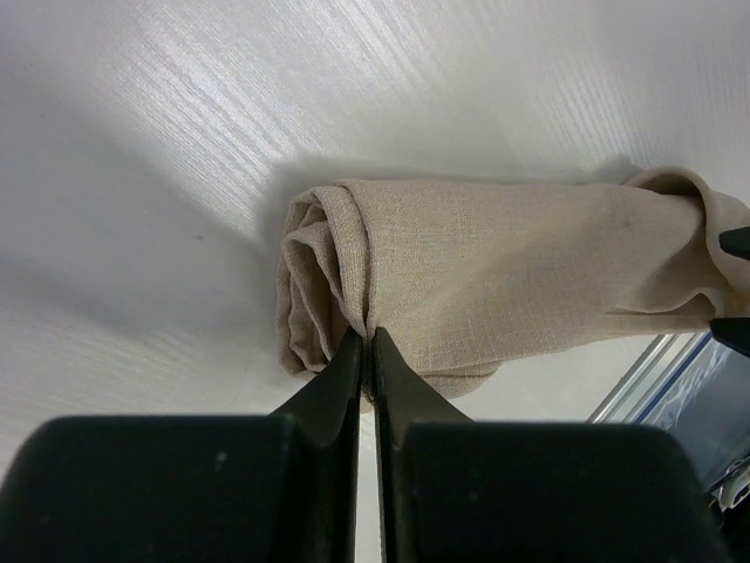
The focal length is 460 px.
Do I correct left or right to get aligned with the cloth at 481,276?
Answer:
Right.
